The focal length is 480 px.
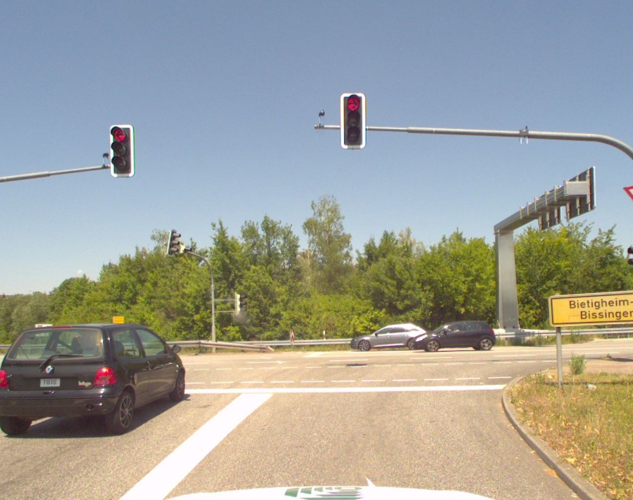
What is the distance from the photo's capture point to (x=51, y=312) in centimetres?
7165

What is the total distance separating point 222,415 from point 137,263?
46564mm

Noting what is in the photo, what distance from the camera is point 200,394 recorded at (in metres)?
8.85

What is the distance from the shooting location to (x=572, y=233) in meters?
43.4

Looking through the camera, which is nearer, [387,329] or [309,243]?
[387,329]

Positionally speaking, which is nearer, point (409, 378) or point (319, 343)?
point (409, 378)

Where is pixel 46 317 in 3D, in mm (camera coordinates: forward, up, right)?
(70490, -10011, -40234)

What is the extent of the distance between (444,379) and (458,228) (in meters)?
27.1

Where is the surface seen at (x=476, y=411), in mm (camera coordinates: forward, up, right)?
(6685, -2312, 2321)

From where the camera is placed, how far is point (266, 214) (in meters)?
43.1

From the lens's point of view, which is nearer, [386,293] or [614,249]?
[386,293]

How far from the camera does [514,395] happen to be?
7.02 meters

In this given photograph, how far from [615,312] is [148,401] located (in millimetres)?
7436

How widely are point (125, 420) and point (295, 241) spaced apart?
34.3m

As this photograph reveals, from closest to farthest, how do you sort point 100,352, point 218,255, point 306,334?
point 100,352 → point 306,334 → point 218,255

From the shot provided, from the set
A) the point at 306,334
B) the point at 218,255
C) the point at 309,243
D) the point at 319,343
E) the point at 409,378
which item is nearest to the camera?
the point at 409,378

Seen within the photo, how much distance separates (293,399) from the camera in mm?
7999

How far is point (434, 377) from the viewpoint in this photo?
410 inches

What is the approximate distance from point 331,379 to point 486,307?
3055 cm

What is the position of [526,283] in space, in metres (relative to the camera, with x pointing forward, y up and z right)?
(37.61, -2.69, 16.64)

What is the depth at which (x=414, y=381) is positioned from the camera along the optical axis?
9.88 m

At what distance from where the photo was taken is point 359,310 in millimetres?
34679

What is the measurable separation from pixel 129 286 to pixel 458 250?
103 ft
